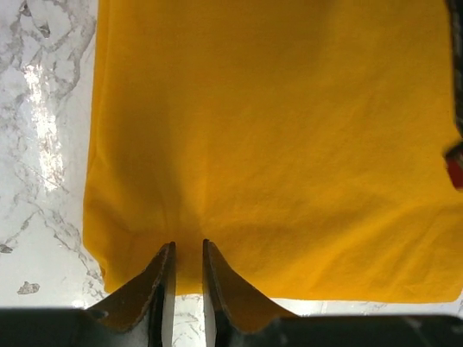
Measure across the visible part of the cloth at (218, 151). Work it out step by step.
Physical size ~ 16.8 cm
Endpoints: (89, 151), (442, 151)
Size in pixels = 442 - 89 = 353 px
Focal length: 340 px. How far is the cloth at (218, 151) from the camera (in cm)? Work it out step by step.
Distance from the camera = focal length * physical size / size in pixels = 340 * 16.8 / 353 = 16.2 cm
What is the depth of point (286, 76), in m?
0.14
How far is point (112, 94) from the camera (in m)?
0.14
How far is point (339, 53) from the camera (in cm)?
14.0
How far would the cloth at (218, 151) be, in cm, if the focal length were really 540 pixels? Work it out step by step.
Distance from the camera = focal length * physical size / size in pixels = 540 * 16.8 / 353 = 25.7 cm
